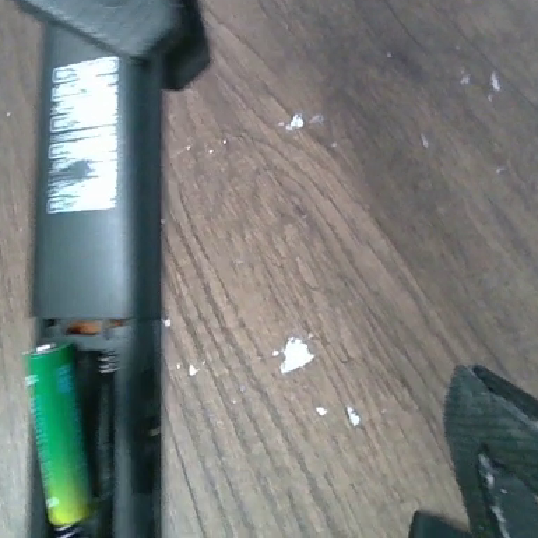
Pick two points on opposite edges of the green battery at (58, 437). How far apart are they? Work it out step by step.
Actual size ~ 1.1 cm
Opposite edges: (35, 440), (82, 434)
Size in pixels = sqrt((82 - 35)**2 + (440 - 434)**2) = 47 px
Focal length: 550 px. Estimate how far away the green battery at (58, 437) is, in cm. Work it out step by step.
Depth = focal length * actual size / size in pixels = 550 * 1.1 / 47 = 12.9 cm
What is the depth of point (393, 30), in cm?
41.3
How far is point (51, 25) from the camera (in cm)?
15.0
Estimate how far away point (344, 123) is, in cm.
37.7
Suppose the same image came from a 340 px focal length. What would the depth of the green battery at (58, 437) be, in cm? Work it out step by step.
Depth = focal length * actual size / size in pixels = 340 * 1.1 / 47 = 8.0 cm
